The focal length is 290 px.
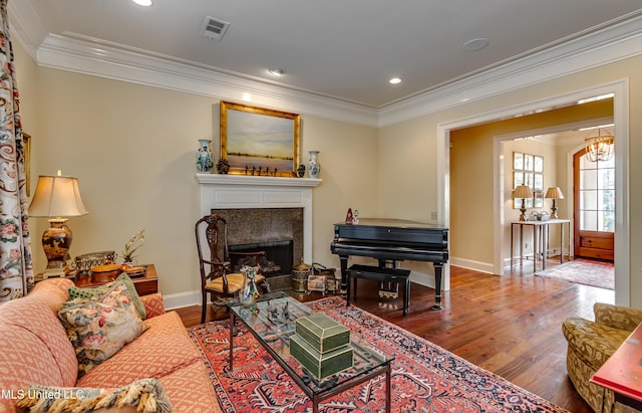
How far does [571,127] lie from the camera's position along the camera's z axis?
441 centimetres

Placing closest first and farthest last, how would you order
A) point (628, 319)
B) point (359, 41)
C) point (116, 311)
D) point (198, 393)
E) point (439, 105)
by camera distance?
point (198, 393)
point (116, 311)
point (628, 319)
point (359, 41)
point (439, 105)

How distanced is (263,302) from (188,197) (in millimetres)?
1913

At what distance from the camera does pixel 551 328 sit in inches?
123

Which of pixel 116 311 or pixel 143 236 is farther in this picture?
pixel 143 236

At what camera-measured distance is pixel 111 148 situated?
10.6 feet

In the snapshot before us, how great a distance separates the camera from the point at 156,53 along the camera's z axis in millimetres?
3268

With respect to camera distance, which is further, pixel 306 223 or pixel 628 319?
pixel 306 223

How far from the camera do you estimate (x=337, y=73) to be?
3795mm

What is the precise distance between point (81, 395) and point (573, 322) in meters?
2.91

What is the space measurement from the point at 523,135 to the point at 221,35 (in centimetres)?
495

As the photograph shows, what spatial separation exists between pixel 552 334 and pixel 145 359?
3634 millimetres

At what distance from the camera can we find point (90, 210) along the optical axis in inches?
124

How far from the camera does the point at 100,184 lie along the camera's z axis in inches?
126

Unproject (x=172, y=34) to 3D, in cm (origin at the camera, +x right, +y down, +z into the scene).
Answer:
(-147, -169, 288)

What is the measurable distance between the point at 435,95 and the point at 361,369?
4101mm

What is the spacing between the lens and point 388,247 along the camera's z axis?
3.94m

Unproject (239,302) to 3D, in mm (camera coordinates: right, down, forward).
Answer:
(-682, 804, 2439)

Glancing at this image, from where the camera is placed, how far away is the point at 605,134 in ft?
19.4

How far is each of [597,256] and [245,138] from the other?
7.86 m

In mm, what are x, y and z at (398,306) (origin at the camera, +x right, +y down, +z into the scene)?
(987, 1273, 3709)

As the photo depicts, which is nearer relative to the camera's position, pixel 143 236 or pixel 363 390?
pixel 363 390

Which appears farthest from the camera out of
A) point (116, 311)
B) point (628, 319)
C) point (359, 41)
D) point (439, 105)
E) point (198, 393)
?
point (439, 105)
